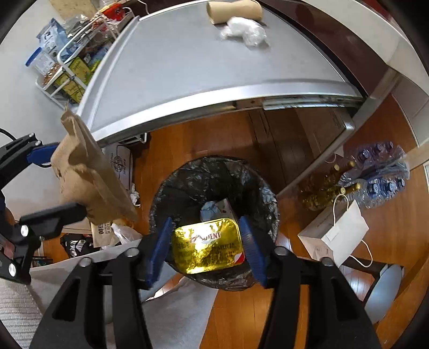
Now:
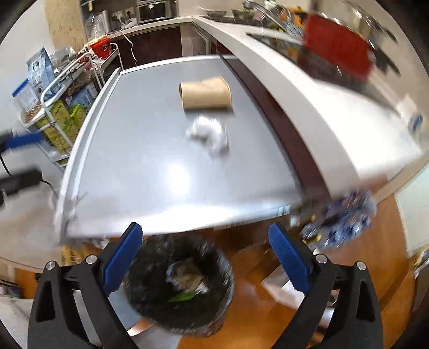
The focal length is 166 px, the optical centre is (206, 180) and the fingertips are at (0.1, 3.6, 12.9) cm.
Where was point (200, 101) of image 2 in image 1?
[230, 13]
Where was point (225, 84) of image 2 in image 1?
[254, 1]
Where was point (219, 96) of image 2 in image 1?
[250, 9]
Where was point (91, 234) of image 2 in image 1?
[114, 133]
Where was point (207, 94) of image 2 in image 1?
[238, 8]
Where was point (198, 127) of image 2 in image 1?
[233, 25]
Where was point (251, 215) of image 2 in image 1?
[305, 96]
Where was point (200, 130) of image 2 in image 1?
[236, 27]
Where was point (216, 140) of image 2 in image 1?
[254, 33]
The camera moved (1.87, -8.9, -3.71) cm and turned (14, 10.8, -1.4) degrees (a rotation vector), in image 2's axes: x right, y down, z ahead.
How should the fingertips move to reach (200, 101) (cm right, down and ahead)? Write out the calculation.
Match in image 1: (230, 13)
Lens distortion: too large to triangulate
Estimated depth ~ 27.0 cm
Right of the camera ~ -1.1 cm
Down from the camera ~ -14.2 cm
From the fingertips = (right, down, depth) - fingertips = (-1.1, -14.2, 27.0) - (0.1, 3.6, 12.9) = (-1.2, -17.8, 14.1) cm
Would closing now pinch that exact spot? no
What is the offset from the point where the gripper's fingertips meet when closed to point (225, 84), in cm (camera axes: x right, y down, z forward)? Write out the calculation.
Match in image 1: (254, 1)
Lens distortion: too large to triangulate
Estimated depth ~ 26.4 cm
Right of the camera ~ 3.5 cm
Down from the camera ~ -17.6 cm
From the fingertips = (right, down, depth) - fingertips = (3.5, -17.6, 26.4) - (0.1, 3.6, 12.9) = (3.4, -21.2, 13.5) cm
Would closing now pinch that exact spot? no
